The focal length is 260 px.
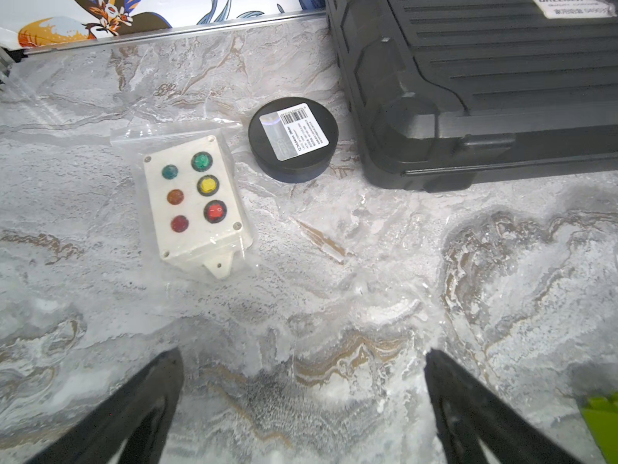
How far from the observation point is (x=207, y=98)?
277 mm

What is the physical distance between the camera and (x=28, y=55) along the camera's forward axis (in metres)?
0.32

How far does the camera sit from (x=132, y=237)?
212 millimetres

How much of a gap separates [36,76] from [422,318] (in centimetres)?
46.7

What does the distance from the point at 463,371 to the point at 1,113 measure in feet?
1.45

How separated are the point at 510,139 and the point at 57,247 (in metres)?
0.35

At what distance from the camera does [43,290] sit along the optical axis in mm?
193

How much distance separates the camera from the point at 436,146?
0.585 feet

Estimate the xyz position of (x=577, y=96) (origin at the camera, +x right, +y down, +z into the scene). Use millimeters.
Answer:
(190, -90, 184)

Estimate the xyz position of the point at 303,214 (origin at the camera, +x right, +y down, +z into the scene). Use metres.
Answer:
(-0.006, -0.015, 0.225)

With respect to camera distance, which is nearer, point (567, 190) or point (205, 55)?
point (567, 190)

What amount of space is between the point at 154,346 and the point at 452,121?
9.78 inches

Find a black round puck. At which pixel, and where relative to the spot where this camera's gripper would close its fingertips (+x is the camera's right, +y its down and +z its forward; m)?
[292, 137], offset (-0.013, -0.126, 0.133)

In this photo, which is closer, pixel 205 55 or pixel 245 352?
pixel 245 352

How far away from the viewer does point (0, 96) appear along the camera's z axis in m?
0.27

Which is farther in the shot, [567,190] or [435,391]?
[567,190]

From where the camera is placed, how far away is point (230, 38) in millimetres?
320

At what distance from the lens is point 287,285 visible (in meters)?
0.20

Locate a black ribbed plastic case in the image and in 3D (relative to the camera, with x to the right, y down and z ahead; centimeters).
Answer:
[519, 80], at (15.3, -10.3, 18.7)

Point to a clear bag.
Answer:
(194, 205)
